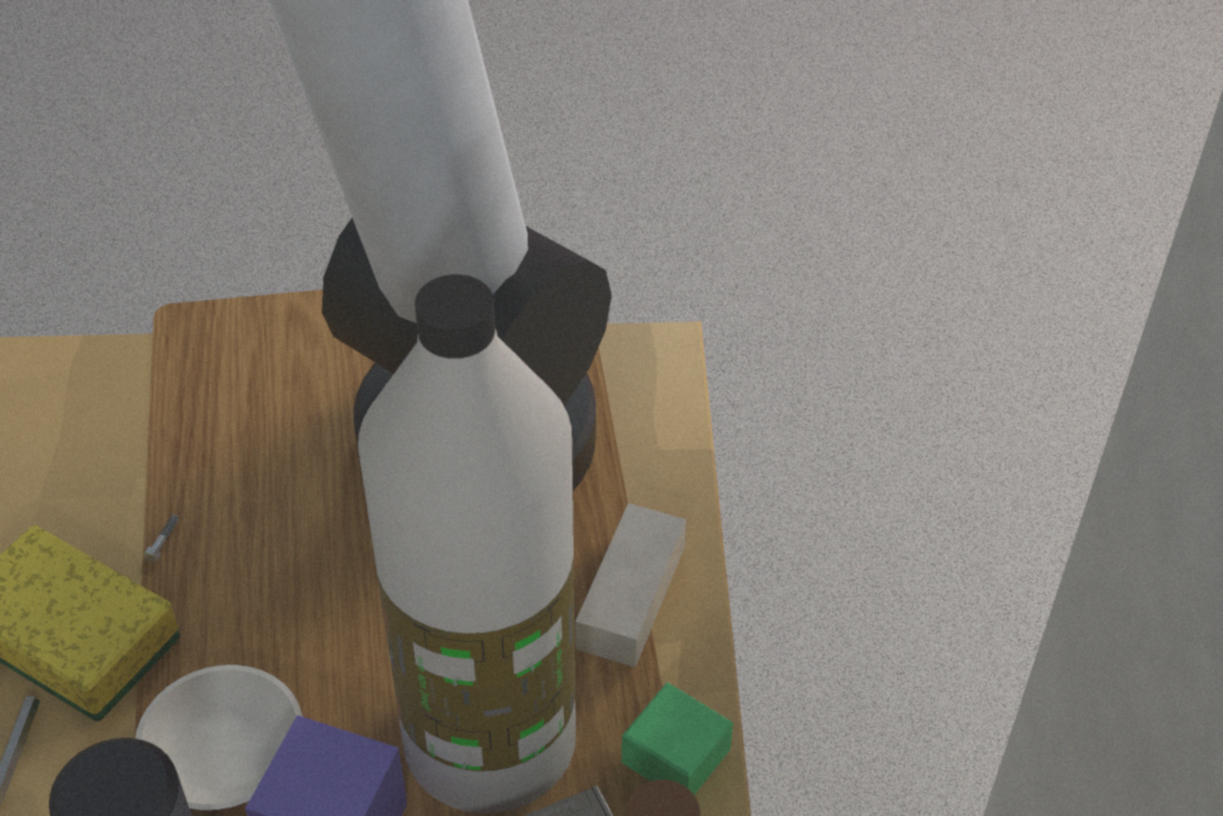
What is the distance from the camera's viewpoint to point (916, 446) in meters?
1.981

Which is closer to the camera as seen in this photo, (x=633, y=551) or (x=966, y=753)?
(x=633, y=551)

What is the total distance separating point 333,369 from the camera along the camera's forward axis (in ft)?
3.528

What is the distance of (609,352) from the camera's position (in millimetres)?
1087

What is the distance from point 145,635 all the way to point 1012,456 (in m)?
1.264

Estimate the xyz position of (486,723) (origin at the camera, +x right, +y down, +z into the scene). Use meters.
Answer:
(-0.057, 0.145, 0.815)

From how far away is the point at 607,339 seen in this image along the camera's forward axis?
1.094 m

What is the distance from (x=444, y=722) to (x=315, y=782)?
0.222 ft

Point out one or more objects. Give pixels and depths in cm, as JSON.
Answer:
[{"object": "bottle", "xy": [474, 556], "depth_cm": 72.1}]

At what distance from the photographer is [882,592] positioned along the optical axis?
184.7cm

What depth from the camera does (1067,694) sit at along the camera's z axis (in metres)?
1.335

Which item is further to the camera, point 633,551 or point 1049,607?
point 1049,607

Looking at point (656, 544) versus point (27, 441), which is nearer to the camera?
point (656, 544)

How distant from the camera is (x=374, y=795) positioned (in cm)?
82.2

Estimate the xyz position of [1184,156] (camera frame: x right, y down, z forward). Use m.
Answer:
(0.749, -0.329, 2.319)

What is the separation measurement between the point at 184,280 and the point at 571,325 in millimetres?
1316

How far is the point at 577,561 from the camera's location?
0.980m

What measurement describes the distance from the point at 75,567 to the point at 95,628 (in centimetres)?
4.3
